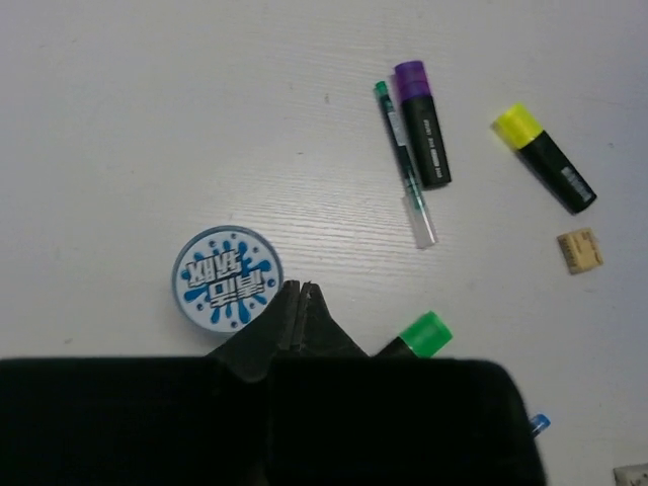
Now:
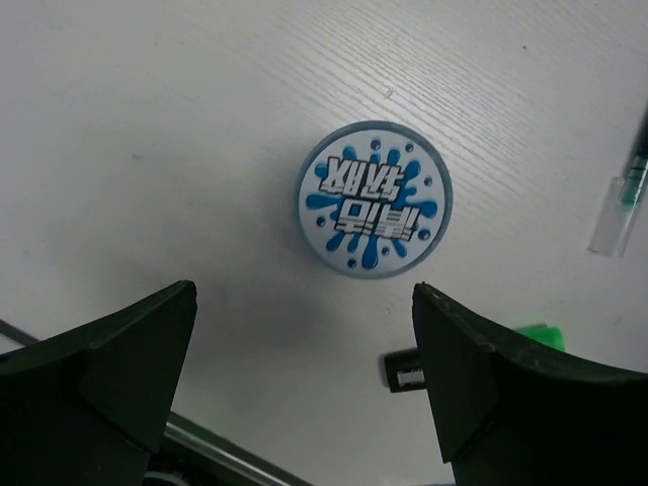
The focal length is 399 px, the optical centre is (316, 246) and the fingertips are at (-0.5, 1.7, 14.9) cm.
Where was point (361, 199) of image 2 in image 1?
[220, 280]
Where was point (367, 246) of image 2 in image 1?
[238, 308]
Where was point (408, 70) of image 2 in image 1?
[235, 197]
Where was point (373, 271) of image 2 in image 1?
[249, 322]
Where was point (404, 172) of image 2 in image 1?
[238, 251]
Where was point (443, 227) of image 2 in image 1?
[281, 272]
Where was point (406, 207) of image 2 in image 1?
[250, 271]
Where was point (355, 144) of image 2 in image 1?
[199, 249]
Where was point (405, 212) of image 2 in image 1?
[251, 274]
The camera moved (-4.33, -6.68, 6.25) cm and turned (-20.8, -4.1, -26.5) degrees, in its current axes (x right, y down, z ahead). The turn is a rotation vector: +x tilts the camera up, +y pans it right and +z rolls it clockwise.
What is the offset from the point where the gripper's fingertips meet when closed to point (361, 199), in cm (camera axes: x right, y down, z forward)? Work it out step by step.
Match in image 1: (220, 280)
Lens distortion: small
With the camera's turn undone = (220, 280) rotated by (20.8, 4.1, 26.5) degrees = (274, 95)
Parallax in y = 95 - 199 = -104 px
Pixels from centre = 95 - 246 = -151 px
Depth = (focal length * move down - pixels from centre * move ahead) / parallax = (399 * (-6.68) - (-151) * 6.25) / (-104) = (-2665.32 - (-943.75)) / (-104) = -1721.57 / (-104) = 16.6 cm
Right of the camera = (x - centre x) * depth / focal length = (361 - 316) * 16.6 / 399 = 1.9 cm
Down from the camera = (y - centre y) * depth / focal length = (199 - 246) * 16.6 / 399 = -2.0 cm
Offset = (right, down, depth) - fingertips = (1.9, -2.0, 16.6) - (-0.5, 1.7, 14.9) = (2.4, -3.7, 1.7) cm
Between the fingers? no
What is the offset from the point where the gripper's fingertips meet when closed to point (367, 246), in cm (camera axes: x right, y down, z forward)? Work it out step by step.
Match in image 1: (238, 308)
Lens distortion: small
With the camera's turn undone = (238, 308) rotated by (20.8, 4.1, 26.5) degrees = (279, 131)
Parallax in y = 131 - 246 = -115 px
Pixels from centre = 131 - 246 = -115 px
Depth = (focal length * move down - pixels from centre * move ahead) / parallax = (399 * (-6.68) - (-115) * 6.25) / (-115) = (-2665.32 - (-718.75)) / (-115) = -1946.57 / (-115) = 16.9 cm
Right of the camera = (x - centre x) * depth / focal length = (367 - 316) * 16.9 / 399 = 2.2 cm
Down from the camera = (y - centre y) * depth / focal length = (246 - 246) * 16.9 / 399 = 0.0 cm
Offset = (right, down, depth) - fingertips = (2.2, 0.0, 16.9) - (-0.5, 1.7, 14.9) = (2.7, -1.7, 2.0) cm
Between the fingers? no
